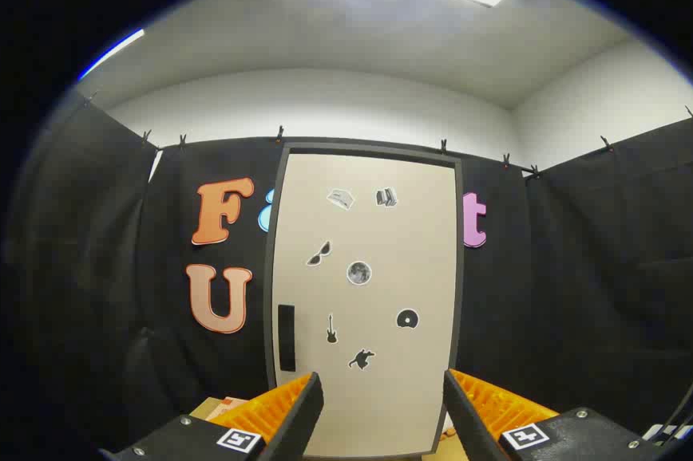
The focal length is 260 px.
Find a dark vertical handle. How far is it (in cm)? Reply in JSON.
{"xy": [287, 337], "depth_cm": 44.0}
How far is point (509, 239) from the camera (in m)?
1.243
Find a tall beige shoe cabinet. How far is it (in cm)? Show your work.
Location: (365, 305)
Opposite edges: (267, 300), (459, 311)
Apparent size = sqrt((459 - 267)^2 + (311 - 300)^2) = 192 px
Actual size: about 36.5 cm
Depth = focal length * actual size / apparent size = 260 * 36.5 / 192 = 49.4 cm
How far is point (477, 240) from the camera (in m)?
1.214
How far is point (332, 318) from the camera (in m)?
0.459
